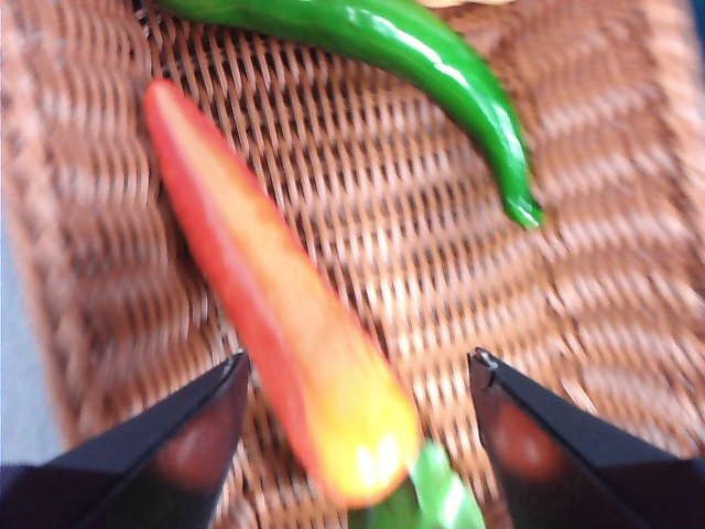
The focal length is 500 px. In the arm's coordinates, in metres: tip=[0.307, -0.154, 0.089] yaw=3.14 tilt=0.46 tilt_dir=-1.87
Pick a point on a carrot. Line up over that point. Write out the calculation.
Carrot: pixel (277, 310)
Where the gripper would land: (353, 373)
Gap right in the image ≈ -0.022 m
Gap up in the image ≈ 0.018 m
Image right, in the arm's axes = (cos(yaw), sin(yaw)) = (cos(3.14), sin(3.14)) = (-1.000, 0.002)
Image up, in the arm's axes = (-sin(yaw), cos(yaw)) = (-0.002, -1.000)
Move = gap right · image right + gap up · image up = -0.022 · (-1.000, 0.002) + 0.018 · (-0.002, -1.000) = (0.022, -0.018) m
Target = tip + move = (0.307, -0.154) + (0.022, -0.018) = (0.329, -0.172) m
Distance to move = √(0.022² + (-0.018)²) = 0.028 m
Lined up before moving (within 0.02 m)? 0.028 ≥ 0.02, so no
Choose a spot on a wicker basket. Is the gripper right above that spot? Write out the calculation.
Wicker basket: pixel (617, 220)
Where the gripper would land: (353, 373)
Gap right in the image ≈ 0.095 m
Gap up in the image ≈ 0.047 m
Image right, in the arm's axes = (cos(yaw), sin(yaw)) = (cos(3.14), sin(3.14)) = (-1.000, 0.002)
Image up, in the arm's axes = (-sin(yaw), cos(yaw)) = (-0.002, -1.000)
Move = gap right · image right + gap up · image up = 0.095 · (-1.000, 0.002) + 0.047 · (-0.002, -1.000) = (-0.095, -0.047) m
Target = tip + move = (0.307, -0.154) + (-0.095, -0.047) = (0.212, -0.201) m
Distance to move = √((-0.095)² + (-0.047)²) = 0.106 m
Lined up (within 0.02 m)? 0.106 ≥ 0.02, so no
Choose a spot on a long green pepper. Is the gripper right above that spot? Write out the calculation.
Long green pepper: pixel (419, 56)
Where the gripper would land: (353, 373)
Gap right in the image ≈ 0.028 m
Gap up in the image ≈ 0.107 m
Image right, in the arm's axes = (cos(yaw), sin(yaw)) = (cos(3.14), sin(3.14)) = (-1.000, 0.002)
Image up, in the arm's axes = (-sin(yaw), cos(yaw)) = (-0.002, -1.000)
Move = gap right · image right + gap up · image up = 0.028 · (-1.000, 0.002) + 0.107 · (-0.002, -1.000) = (-0.028, -0.107) m
Target = tip + move = (0.307, -0.154) + (-0.028, -0.107) = (0.279, -0.261) m
Distance to move = √((-0.028)² + (-0.107)²) = 0.111 m
Lined up (within 0.02 m)? 0.111 ≥ 0.02, so no
